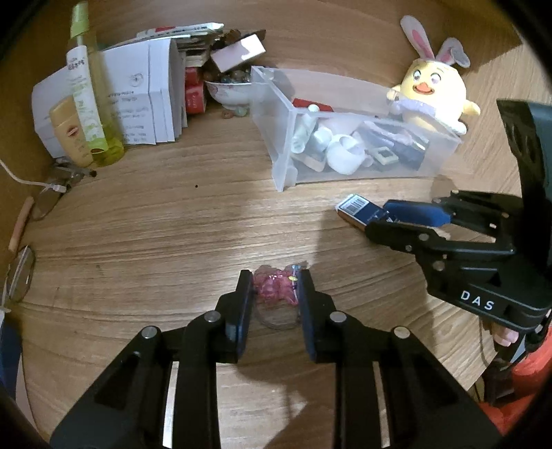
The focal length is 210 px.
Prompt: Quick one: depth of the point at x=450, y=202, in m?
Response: 0.125 metres, roughly.

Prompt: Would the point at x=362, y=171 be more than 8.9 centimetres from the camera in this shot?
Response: Yes

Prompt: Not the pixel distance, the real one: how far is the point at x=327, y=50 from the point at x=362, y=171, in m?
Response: Looks like 0.283 metres.

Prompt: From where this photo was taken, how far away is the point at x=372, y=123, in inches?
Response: The point at x=372, y=123 sits about 5.8 inches away.

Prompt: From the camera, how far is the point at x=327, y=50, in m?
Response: 0.291 metres.

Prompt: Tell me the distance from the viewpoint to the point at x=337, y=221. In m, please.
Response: I'd estimate 0.173 metres.

